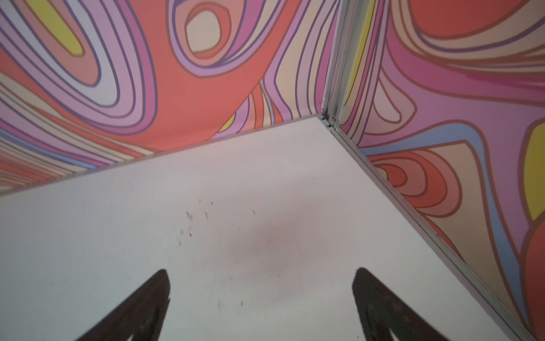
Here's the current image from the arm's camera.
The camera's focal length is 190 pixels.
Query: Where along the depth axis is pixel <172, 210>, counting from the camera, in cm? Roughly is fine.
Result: 32 cm.
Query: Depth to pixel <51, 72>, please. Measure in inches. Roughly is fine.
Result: 12 in.
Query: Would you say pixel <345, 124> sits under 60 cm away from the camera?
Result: Yes.
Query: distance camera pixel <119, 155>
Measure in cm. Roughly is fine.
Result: 42 cm.
